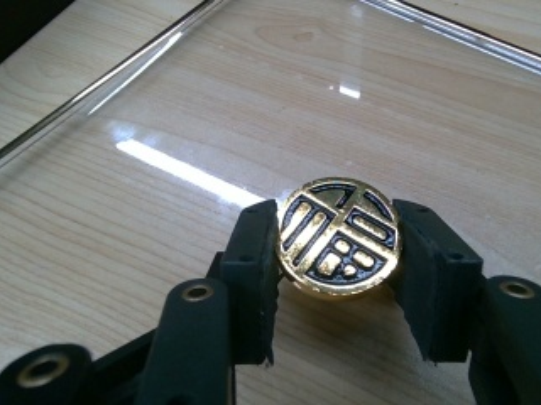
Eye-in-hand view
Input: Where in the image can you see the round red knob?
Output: no round red knob in view
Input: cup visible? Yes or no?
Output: no
Input: Do you see a knob anywhere? Yes or no?
Output: yes
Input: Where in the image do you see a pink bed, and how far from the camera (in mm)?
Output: can't see any pink bed
